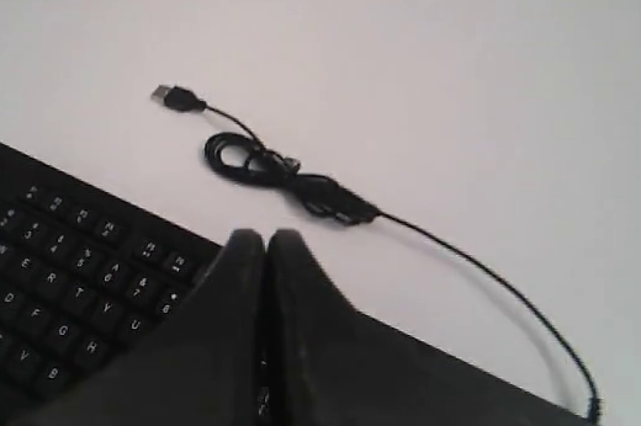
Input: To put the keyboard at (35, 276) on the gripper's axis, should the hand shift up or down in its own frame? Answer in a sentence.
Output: To aim directly at the keyboard at (35, 276), the end effector must shift, in its own frame, down.
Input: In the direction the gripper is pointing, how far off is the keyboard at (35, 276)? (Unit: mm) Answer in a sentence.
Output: Measured along the approach axis, the fingertips are short of the keyboard at (35, 276) by 187 millimeters.
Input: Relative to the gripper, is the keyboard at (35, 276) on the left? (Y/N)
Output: Y
